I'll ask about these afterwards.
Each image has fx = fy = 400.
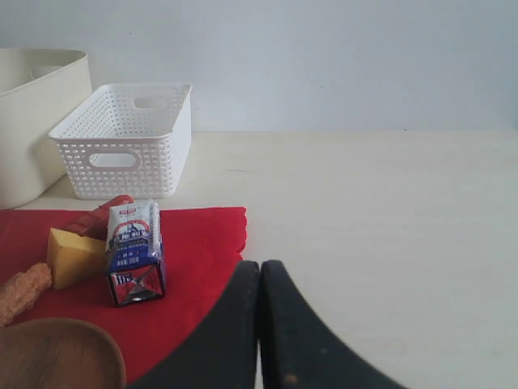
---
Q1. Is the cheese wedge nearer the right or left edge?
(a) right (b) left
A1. (b) left

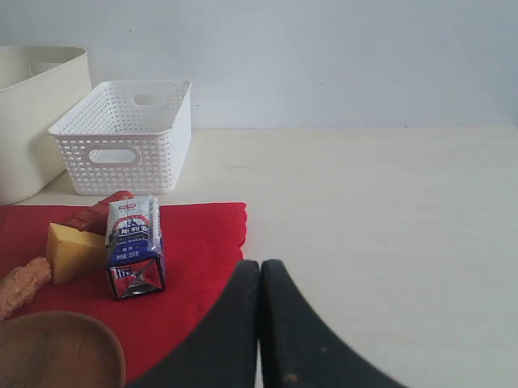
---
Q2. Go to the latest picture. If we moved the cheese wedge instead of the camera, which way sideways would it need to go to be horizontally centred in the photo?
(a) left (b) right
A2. (b) right

